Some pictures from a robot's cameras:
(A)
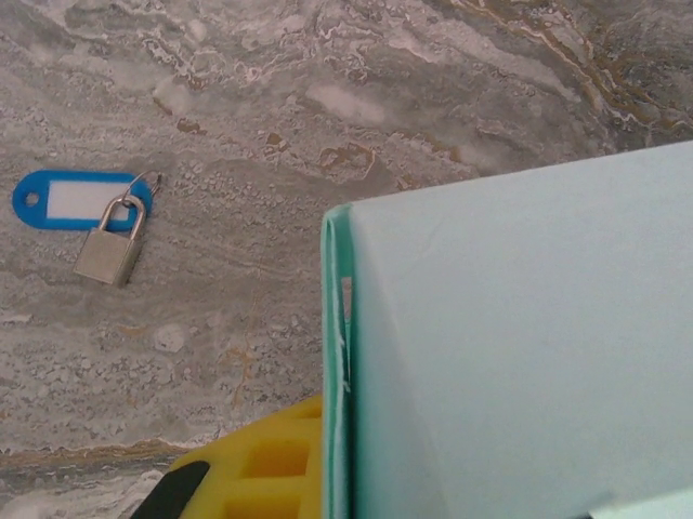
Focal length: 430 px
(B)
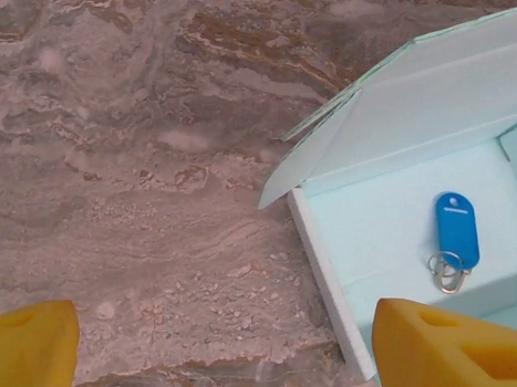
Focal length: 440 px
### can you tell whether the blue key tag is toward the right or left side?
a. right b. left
a

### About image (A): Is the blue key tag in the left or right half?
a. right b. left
b

